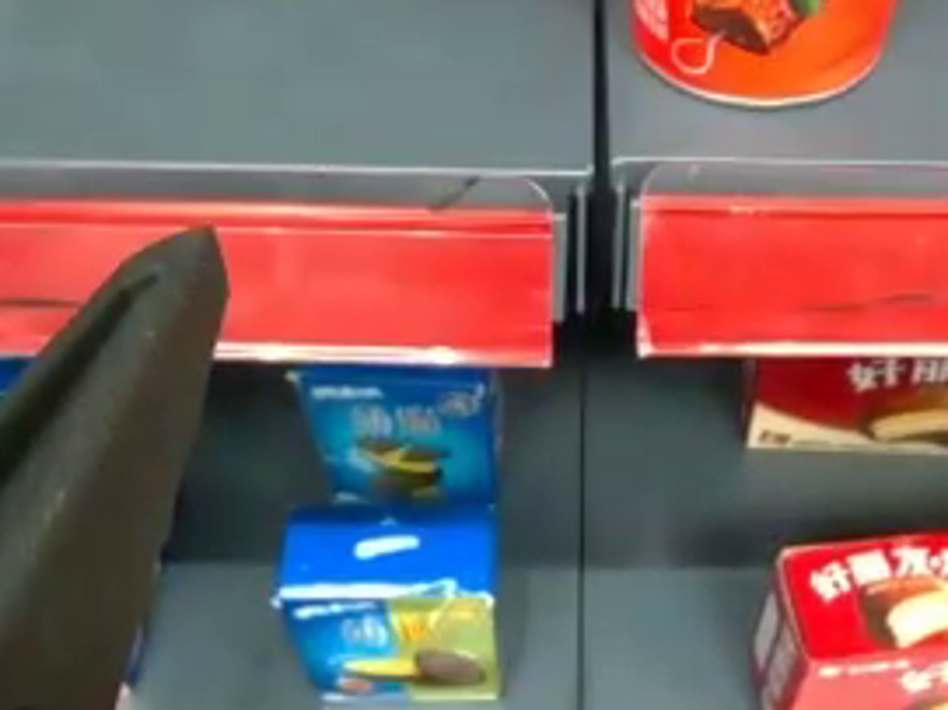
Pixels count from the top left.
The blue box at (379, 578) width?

approx. 9.4 centimetres

